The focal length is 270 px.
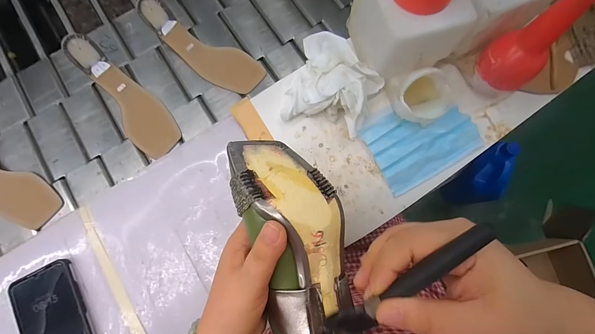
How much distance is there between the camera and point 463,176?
37.17 inches

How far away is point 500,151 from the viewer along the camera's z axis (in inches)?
33.24

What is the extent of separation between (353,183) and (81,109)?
1.550ft

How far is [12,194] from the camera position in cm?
43.1

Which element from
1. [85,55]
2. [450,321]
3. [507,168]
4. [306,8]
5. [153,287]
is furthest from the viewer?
[507,168]

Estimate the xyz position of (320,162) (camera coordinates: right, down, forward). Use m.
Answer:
(0.032, -0.007, 0.386)

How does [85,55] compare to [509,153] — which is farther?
[509,153]

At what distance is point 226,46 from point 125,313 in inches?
17.09

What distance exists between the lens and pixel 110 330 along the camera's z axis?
0.349m

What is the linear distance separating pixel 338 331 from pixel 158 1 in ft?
1.708

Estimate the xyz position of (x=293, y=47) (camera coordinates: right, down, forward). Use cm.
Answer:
(-0.6, -21.4, 48.9)

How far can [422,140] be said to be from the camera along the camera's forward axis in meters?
0.379

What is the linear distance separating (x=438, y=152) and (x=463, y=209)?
720mm

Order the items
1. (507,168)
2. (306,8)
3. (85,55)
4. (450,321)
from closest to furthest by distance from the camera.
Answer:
(450,321) < (85,55) < (306,8) < (507,168)

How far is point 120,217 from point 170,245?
87 mm

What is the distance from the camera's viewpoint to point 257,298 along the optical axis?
0.211 meters

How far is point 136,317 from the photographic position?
0.356 m

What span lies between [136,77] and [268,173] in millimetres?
389

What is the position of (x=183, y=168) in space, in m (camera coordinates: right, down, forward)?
(-0.165, 0.002, 0.399)

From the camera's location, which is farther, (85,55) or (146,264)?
(85,55)

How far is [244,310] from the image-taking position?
0.208m

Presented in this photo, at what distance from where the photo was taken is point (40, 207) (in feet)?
1.410

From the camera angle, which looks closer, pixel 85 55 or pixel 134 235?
pixel 134 235
